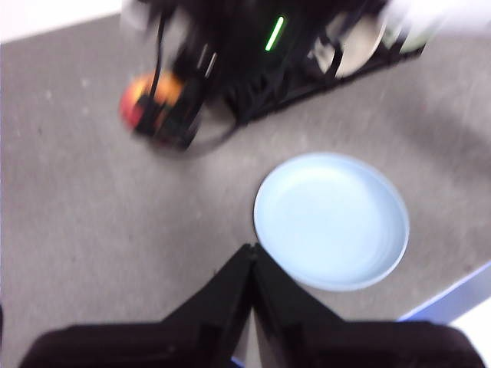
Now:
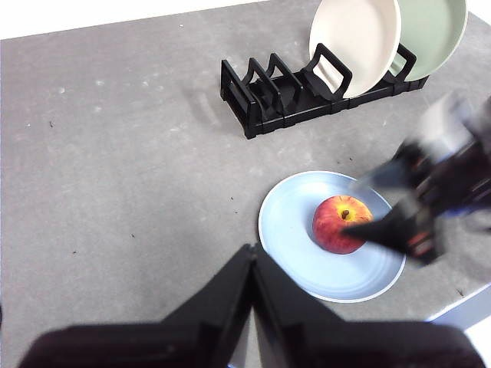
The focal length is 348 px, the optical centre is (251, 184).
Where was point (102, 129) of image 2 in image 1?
[91, 130]
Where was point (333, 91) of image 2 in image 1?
[325, 70]
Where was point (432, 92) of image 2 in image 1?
[431, 61]
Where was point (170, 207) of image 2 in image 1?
[165, 205]
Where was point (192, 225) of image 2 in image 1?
[188, 222]
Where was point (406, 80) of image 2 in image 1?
[401, 52]
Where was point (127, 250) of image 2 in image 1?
[125, 252]
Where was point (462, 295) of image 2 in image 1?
[469, 271]
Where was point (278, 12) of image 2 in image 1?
out of view
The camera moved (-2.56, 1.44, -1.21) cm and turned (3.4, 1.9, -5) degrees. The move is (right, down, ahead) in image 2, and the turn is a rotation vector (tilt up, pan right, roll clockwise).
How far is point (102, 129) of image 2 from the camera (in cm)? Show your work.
In image 1: (91, 130)
Lens distortion: small
Corrected for the turn = (91, 130) rotated by (-3.4, -1.9, 5) degrees = (83, 136)
Disparity in x = 83 - 102 = -19 px
Pixels from centre = 83 - 251 = -168 px
Depth = (focal length · move right - pixels from centre · move ahead) / disparity = (348 · (-2.56) - (-168) · (-1.21)) / (-19) = (-890.88 - 203.28) / (-19) = -1094.16 / (-19) = 57.6 cm
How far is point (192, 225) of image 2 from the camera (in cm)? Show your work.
In image 1: (188, 222)
Lens distortion: small
Corrected for the turn = (188, 222) rotated by (-3.4, -1.9, 5) degrees = (171, 237)
Disparity in x = 171 - 192 = -21 px
Pixels from centre = 171 - 251 = -80 px
Depth = (focal length · move right - pixels from centre · move ahead) / disparity = (348 · (-2.56) - (-80) · (-1.21)) / (-21) = (-890.88 - 96.8) / (-21) = -987.68 / (-21) = 47.0 cm
